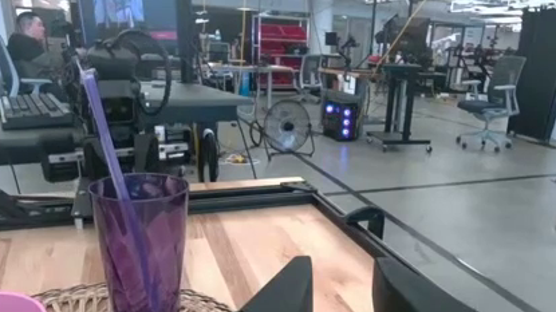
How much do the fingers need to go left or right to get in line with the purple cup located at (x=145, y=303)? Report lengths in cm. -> Left by 15.8 centimeters.
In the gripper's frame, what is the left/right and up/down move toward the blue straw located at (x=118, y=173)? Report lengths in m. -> Left by 0.171 meters; down by 0.053 meters.
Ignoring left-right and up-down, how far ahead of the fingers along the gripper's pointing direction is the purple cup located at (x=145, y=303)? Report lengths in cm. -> 24.7 centimeters.
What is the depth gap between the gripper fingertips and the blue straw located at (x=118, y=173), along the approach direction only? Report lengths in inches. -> 10.4 inches.
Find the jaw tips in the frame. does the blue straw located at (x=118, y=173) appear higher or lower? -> Higher.
